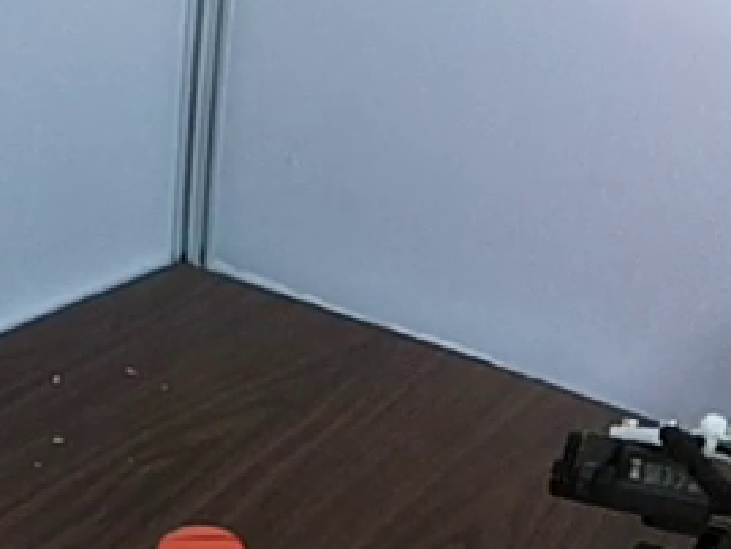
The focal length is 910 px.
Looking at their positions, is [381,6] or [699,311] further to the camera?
[381,6]

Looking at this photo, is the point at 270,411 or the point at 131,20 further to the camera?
the point at 131,20

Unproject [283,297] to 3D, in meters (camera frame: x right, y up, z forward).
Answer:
(-0.077, -0.022, 0.865)

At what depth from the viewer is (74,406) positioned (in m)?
0.621

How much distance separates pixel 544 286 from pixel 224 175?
0.354m

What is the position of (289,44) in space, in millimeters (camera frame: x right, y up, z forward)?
(-72, 223, 869)

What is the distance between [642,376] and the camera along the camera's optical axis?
771mm

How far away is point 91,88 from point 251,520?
45.1 centimetres

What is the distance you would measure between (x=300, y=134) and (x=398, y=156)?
0.107m

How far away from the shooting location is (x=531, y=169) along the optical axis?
2.568 feet

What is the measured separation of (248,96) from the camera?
905 mm

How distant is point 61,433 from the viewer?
0.580m

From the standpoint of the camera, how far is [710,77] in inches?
27.15

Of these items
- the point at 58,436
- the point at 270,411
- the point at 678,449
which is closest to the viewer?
the point at 678,449

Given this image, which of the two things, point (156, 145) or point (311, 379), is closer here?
point (311, 379)

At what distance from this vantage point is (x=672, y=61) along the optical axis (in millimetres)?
702

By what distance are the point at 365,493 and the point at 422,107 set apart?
390mm

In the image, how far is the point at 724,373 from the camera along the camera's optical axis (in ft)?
2.407

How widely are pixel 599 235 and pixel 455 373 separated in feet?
0.564

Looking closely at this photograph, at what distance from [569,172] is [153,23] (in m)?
0.410

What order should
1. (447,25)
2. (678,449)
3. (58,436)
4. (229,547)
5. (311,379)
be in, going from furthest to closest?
(447,25) > (311,379) > (58,436) > (229,547) > (678,449)

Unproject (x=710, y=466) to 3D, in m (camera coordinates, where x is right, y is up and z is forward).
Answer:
(0.117, -0.062, 0.288)

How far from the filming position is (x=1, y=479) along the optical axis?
52.2 cm
